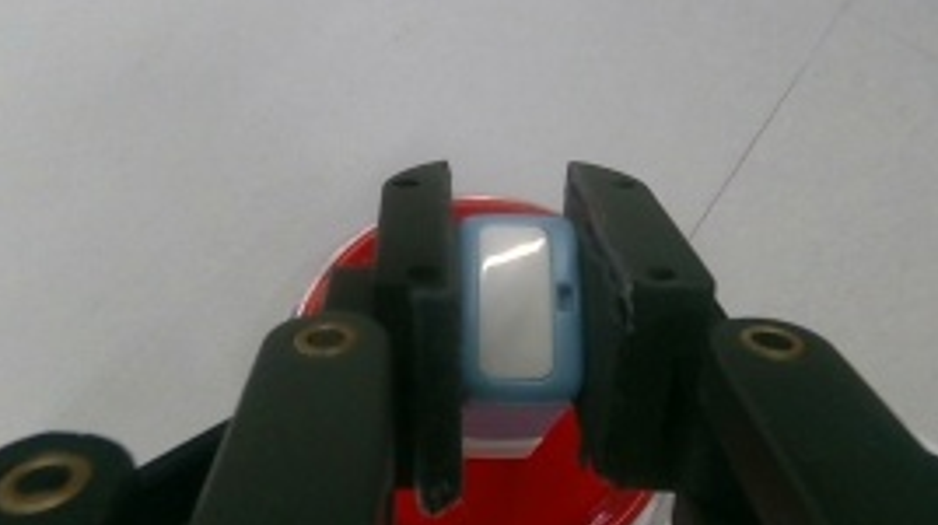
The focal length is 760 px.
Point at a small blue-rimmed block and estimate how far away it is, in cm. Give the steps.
Pixel: (519, 250)
Endpoints: (521, 215), (521, 400)
Span in the image = 400 − 215 = 185 px
Actual span ≈ 2.5 cm
Distance from the camera = focal length × actual span / span in the image = 760 × 2.5 / 185 = 10.3 cm
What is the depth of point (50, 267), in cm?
16.0
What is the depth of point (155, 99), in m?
0.176
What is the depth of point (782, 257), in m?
0.174
